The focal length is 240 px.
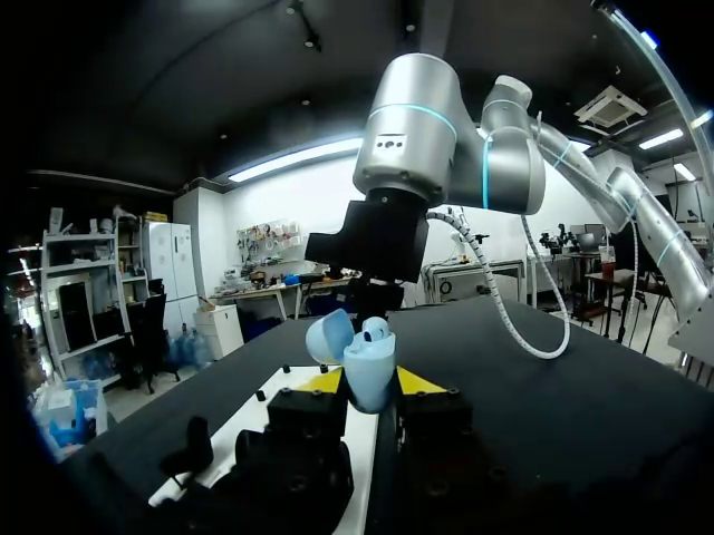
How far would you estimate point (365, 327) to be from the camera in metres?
0.13

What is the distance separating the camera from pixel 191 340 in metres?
1.99

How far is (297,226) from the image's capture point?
315.8cm

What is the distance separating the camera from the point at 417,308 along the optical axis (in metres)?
0.67

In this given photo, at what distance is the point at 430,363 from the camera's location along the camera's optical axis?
314 millimetres

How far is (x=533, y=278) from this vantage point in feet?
8.01

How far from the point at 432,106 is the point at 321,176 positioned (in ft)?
11.00

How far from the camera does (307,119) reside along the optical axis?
2715 mm

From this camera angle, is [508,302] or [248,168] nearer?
[508,302]

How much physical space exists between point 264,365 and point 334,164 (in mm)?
3325

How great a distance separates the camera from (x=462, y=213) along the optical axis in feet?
8.80

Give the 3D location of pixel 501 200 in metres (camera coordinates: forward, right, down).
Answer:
(0.231, 0.147, -0.093)

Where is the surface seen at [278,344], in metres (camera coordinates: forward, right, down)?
(0.474, -0.209, 0.141)

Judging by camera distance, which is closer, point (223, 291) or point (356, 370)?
point (356, 370)

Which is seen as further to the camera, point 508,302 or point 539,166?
point 508,302

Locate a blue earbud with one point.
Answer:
[377, 329]

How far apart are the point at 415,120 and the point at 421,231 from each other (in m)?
0.10

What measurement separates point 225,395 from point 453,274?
216.9 centimetres
